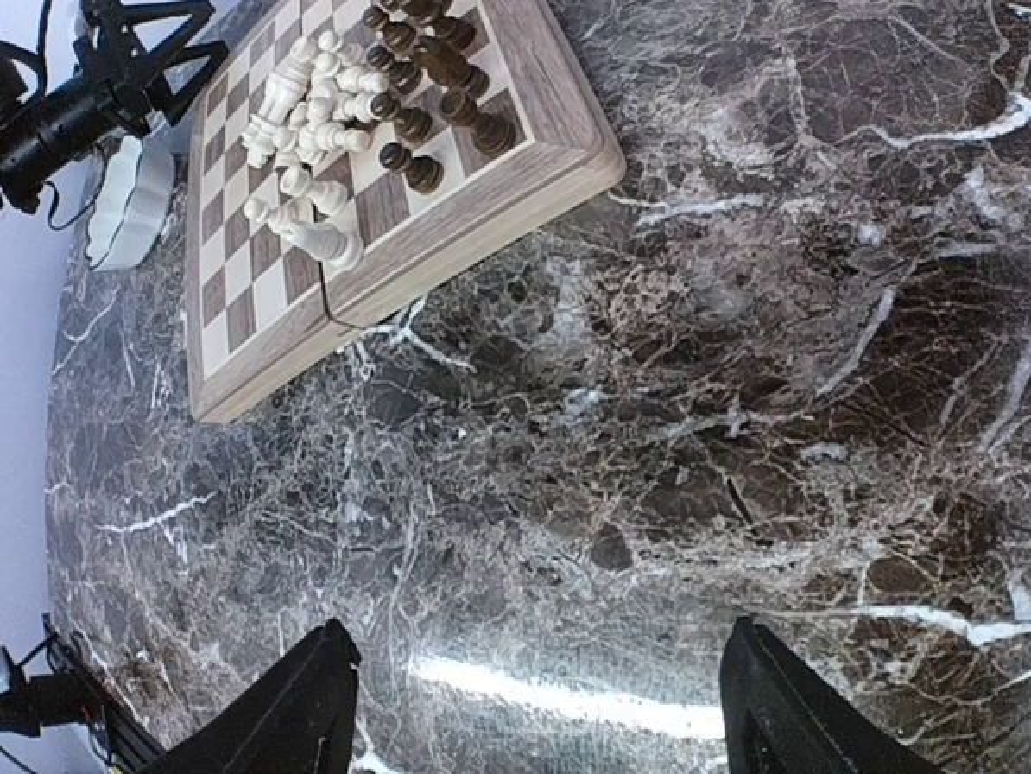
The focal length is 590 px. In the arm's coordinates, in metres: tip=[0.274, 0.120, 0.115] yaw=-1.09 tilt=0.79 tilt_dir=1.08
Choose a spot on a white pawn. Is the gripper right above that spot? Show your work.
White pawn: pixel (328, 196)
Where the gripper would land: (698, 567)
Error right in the picture ≈ -0.153 m
Error up in the picture ≈ 0.156 m
Picture right, in the arm's axes = (cos(yaw), sin(yaw)) = (cos(-1.09), sin(-1.09)) = (0.462, -0.887)
Picture up, in the arm's axes = (-sin(yaw), cos(yaw)) = (0.887, 0.462)
Move = error right × picture right + error up × picture up = -0.153 × (0.462, -0.887) + 0.156 × (0.887, 0.462) = (0.068, 0.208) m
Target = tip + move = (0.274, 0.120) + (0.068, 0.208) = (0.342, 0.328) m
Distance to move = √(0.068² + 0.208²) = 0.219 m
Lined up (within 0.02 m)? 0.219 ≥ 0.02, so no
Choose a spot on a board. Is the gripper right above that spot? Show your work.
Board: pixel (266, 311)
Where the gripper would land: (698, 567)
Error right in the picture ≈ -0.212 m
Error up in the picture ≈ 0.112 m
Picture right, in the arm's axes = (cos(yaw), sin(yaw)) = (cos(-1.09), sin(-1.09)) = (0.462, -0.887)
Picture up, in the arm's axes = (-sin(yaw), cos(yaw)) = (0.887, 0.462)
Move = error right × picture right + error up × picture up = -0.212 × (0.462, -0.887) + 0.112 × (0.887, 0.462) = (0.001, 0.240) m
Target = tip + move = (0.274, 0.120) + (0.001, 0.240) = (0.275, 0.360) m
Distance to move = √(0.001² + 0.240²) = 0.240 m
Lined up (within 0.02 m)? 0.240 ≥ 0.02, so no
